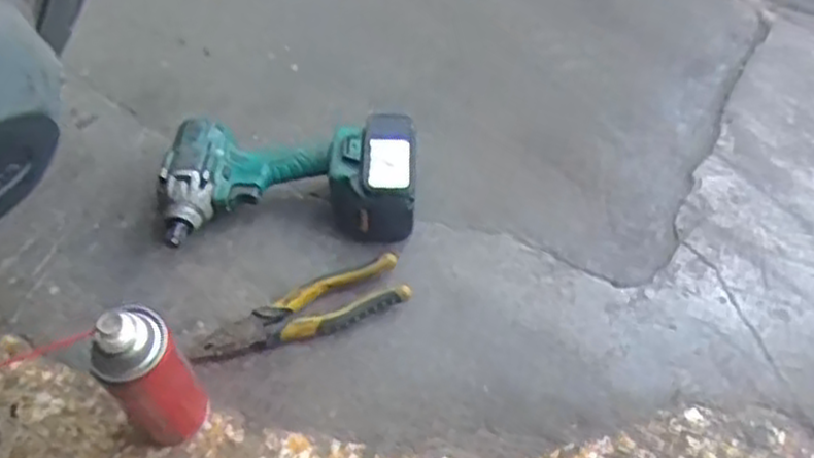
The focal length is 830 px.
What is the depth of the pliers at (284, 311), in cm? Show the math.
Opposite edges: (196, 363), (400, 285)
True size across the line of sight ≈ 19.7 cm
Apparent size = sqrt((400 - 196)^2 + (363 - 285)^2) = 218 px
Depth = focal length * true size / apparent size = 830 * 19.7 / 218 = 75.0 cm
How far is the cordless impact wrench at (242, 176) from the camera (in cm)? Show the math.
Opposite edges: (157, 183), (415, 176)
True size across the line of sight ≈ 25.2 cm
Apparent size = sqrt((415 - 157)^2 + (183 - 176)^2) = 258 px
Depth = focal length * true size / apparent size = 830 * 25.2 / 258 = 81.1 cm
